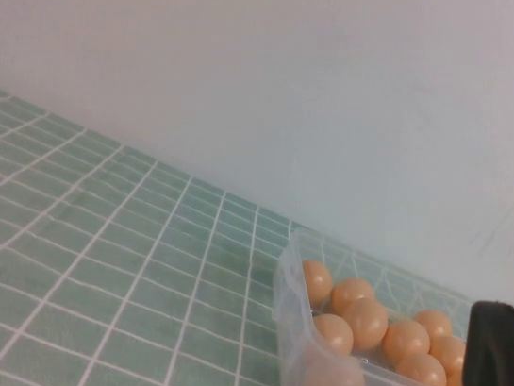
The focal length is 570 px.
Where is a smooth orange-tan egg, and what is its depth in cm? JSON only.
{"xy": [353, 289], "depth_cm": 55.8}
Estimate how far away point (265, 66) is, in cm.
71.6
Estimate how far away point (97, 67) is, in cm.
71.4
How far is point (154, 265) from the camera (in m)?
0.507
